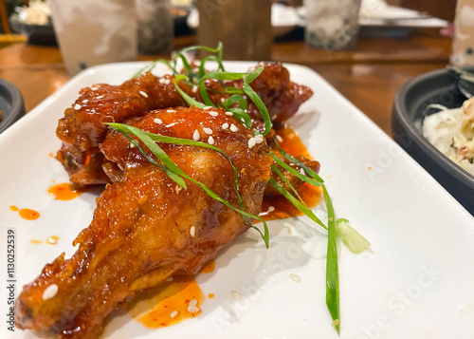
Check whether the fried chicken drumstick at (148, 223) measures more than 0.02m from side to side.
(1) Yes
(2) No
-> (1)
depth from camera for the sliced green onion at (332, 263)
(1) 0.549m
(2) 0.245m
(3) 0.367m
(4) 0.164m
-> (4)
